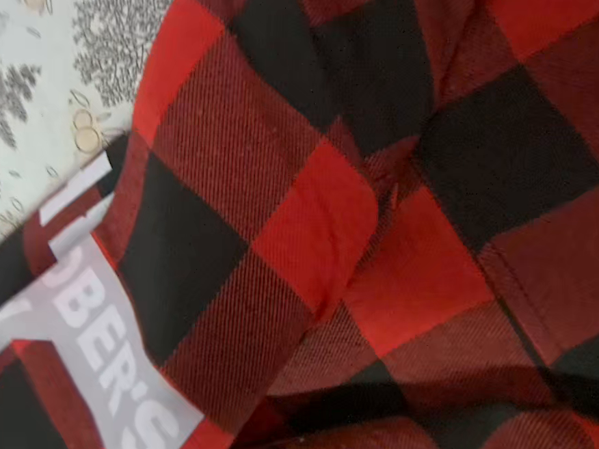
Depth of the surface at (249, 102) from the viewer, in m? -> approximately 0.125 m
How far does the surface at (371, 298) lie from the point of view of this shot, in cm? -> approximately 16.1 cm
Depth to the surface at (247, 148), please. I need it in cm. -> approximately 12.5 cm
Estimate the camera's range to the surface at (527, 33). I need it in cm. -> approximately 14.8 cm
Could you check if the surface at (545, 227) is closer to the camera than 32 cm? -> yes
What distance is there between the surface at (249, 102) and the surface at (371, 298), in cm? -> approximately 7.5 cm
